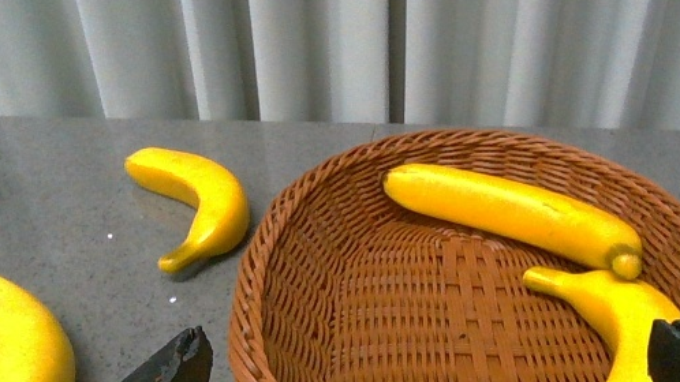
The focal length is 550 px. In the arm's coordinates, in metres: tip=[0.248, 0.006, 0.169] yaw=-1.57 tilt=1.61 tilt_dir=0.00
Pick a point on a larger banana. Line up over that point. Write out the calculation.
Larger banana: pixel (537, 216)
Where the gripper would land: below the image
Gap right in the image ≈ 0.101 m
Gap up in the image ≈ 0.241 m
Image right, in the arm's axes = (cos(yaw), sin(yaw)) = (cos(-1.57), sin(-1.57)) = (0.001, -1.000)
Image up, in the arm's axes = (-sin(yaw), cos(yaw)) = (1.000, 0.001)
Move = gap right × image right + gap up × image up = 0.101 × (0.001, -1.000) + 0.241 × (1.000, 0.001) = (0.241, -0.101) m
New position = tip + move = (0.248, 0.006) + (0.241, -0.101) = (0.489, -0.095) m
Distance to move = √(0.241² + (-0.101)²) = 0.261 m
Lined up before the move (within 0.02 m)? 0.261 ≥ 0.02, so no
